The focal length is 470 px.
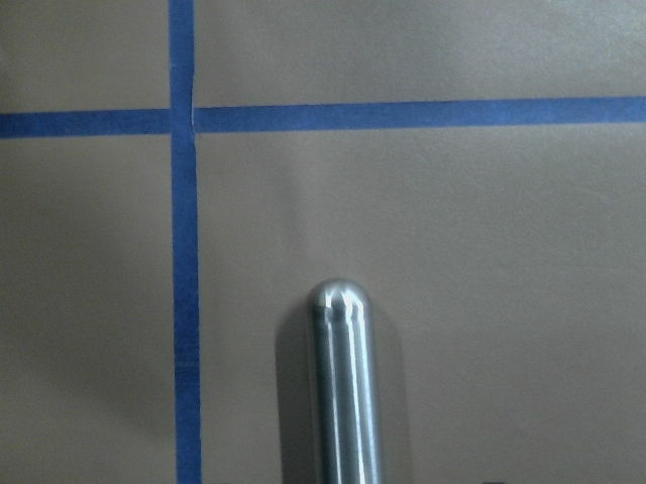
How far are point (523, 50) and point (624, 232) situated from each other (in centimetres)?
7.8

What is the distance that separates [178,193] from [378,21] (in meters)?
0.100

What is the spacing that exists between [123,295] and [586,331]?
175mm

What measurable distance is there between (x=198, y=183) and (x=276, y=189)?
0.030 meters

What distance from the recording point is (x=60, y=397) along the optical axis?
0.588 ft

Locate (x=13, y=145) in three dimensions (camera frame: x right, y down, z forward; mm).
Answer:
(-120, -38, 181)

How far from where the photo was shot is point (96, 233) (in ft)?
0.589

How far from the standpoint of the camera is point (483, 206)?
17.6 centimetres

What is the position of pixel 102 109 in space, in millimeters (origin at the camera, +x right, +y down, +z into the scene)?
(-85, -52, 180)

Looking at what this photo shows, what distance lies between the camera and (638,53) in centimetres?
17.5

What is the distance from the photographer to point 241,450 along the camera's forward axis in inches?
6.98

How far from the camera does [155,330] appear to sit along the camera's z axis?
17.9cm

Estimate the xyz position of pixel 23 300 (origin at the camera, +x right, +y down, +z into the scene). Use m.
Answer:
(-0.115, 0.022, 0.180)

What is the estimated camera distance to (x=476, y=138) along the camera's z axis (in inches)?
6.95

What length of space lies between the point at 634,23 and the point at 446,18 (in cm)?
7.1

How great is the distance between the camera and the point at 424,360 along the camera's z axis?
17.6cm

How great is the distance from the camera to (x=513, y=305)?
17.6 centimetres

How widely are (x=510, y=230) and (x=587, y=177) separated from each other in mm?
35
